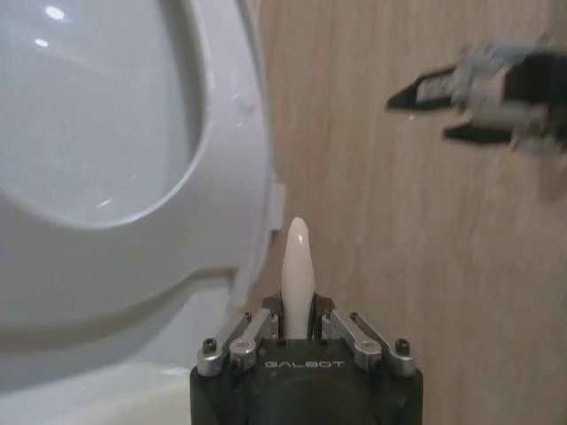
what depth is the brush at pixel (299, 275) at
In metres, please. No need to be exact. 0.17 m
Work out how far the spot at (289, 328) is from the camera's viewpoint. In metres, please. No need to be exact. 0.17 m
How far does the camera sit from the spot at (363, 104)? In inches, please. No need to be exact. 26 in
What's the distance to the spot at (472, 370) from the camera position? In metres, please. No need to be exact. 0.49 m
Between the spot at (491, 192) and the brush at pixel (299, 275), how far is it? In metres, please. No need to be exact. 0.48 m
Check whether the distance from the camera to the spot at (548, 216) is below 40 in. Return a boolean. True
